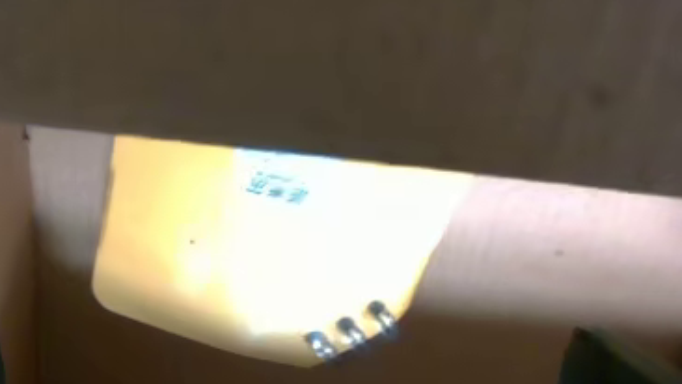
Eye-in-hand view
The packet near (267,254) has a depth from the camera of 14.3 cm.
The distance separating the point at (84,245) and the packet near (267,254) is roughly 5.4 cm.
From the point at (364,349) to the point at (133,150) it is 8.8 cm.
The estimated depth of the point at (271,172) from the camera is 13.4 cm.
